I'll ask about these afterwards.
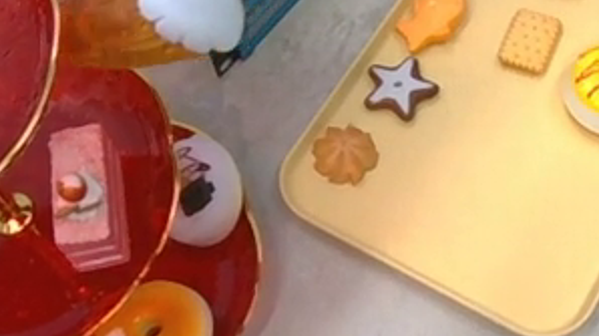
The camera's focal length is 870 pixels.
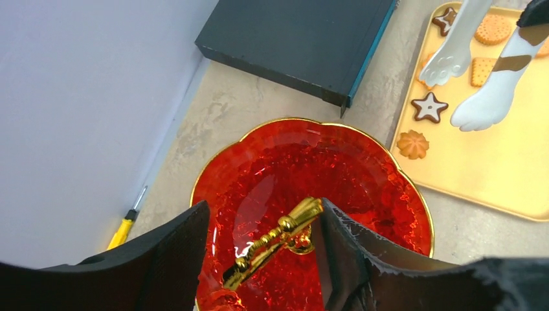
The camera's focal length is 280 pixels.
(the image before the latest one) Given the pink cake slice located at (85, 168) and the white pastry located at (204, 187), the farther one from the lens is the white pastry.
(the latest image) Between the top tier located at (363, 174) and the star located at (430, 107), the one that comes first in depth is the top tier.
